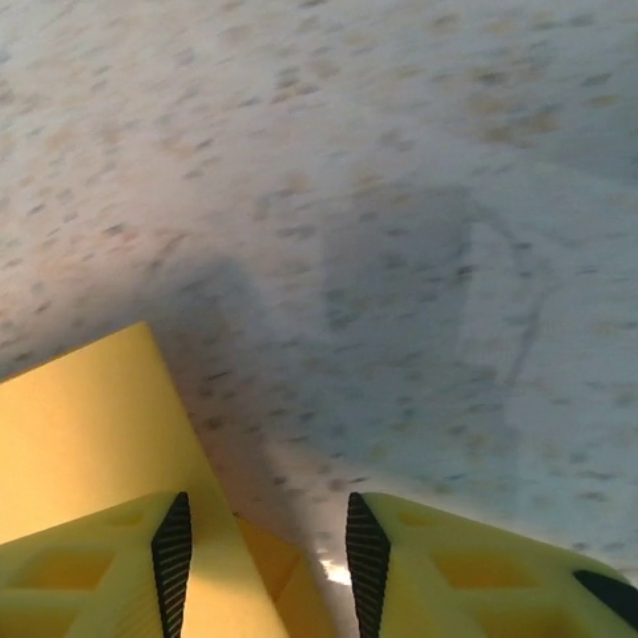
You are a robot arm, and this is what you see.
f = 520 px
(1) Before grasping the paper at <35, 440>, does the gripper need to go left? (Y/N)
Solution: Y
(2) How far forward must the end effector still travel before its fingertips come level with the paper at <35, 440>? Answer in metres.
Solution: Around 0.007 m forward.
